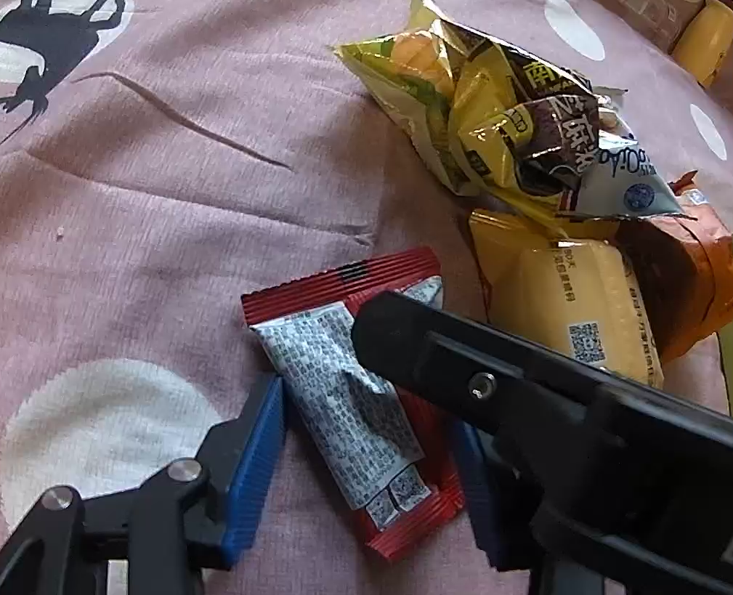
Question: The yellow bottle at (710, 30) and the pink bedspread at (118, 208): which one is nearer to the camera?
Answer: The pink bedspread.

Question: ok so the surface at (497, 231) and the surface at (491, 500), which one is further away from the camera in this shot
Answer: The surface at (497, 231).

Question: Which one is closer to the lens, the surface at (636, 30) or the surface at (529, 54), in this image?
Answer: The surface at (529, 54).

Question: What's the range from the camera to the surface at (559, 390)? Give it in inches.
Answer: 2.5 inches.

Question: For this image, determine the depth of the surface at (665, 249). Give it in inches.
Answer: 6.8 inches.

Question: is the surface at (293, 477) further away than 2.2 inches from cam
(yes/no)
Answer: Yes.

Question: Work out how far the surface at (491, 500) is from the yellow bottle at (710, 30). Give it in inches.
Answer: 25.7 inches.

